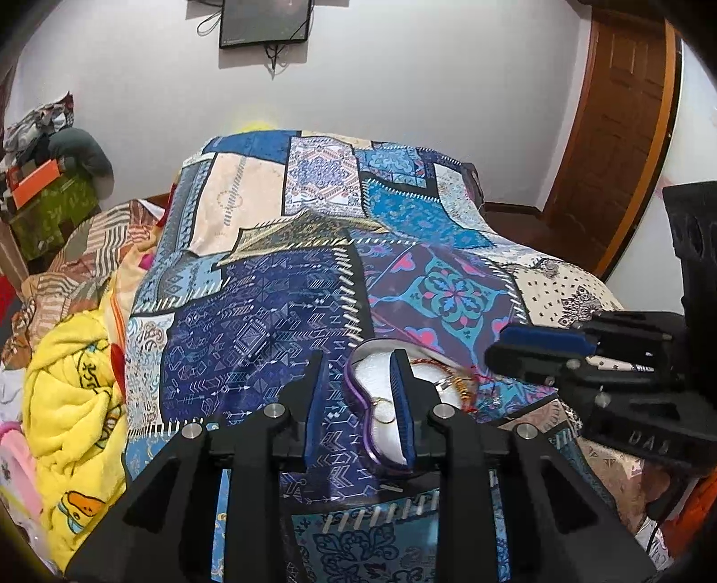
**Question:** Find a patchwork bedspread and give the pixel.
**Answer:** (278,314)

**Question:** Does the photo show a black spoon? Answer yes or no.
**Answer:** No.

